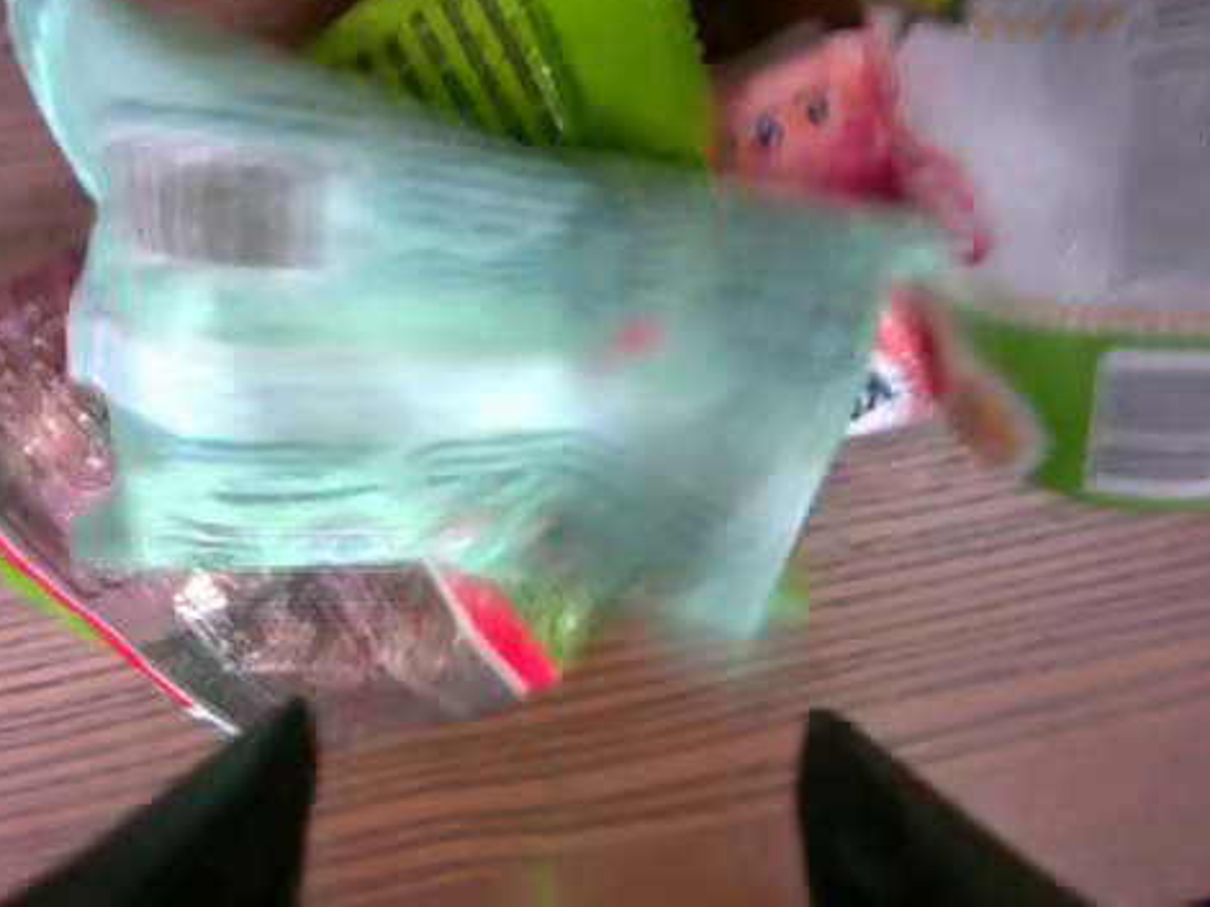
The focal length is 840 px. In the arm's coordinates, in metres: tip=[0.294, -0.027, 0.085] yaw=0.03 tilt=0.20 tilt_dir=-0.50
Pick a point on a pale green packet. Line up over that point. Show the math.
Pale green packet: at (489, 368)
Spot straight below the gripper: (510, 538)
Offset right in the picture ≈ -0.002 m
Offset up in the picture ≈ 0.029 m
Picture right, in the arm's axes = (cos(yaw), sin(yaw)) = (cos(0.03), sin(0.03)) = (1.000, 0.030)
Picture up, in the arm's axes = (-sin(yaw), cos(yaw)) = (-0.030, 1.000)
Move = offset right · picture right + offset up · picture up = -0.002 · (1.000, 0.030) + 0.029 · (-0.030, 1.000) = (-0.003, 0.029) m
Target = tip + move = (0.294, -0.027) + (-0.003, 0.029) = (0.291, 0.002) m
Distance to move = √((-0.003)² + 0.029²) = 0.029 m
Lined up before moving (within 0.02 m)? 0.029 ≥ 0.02, so no
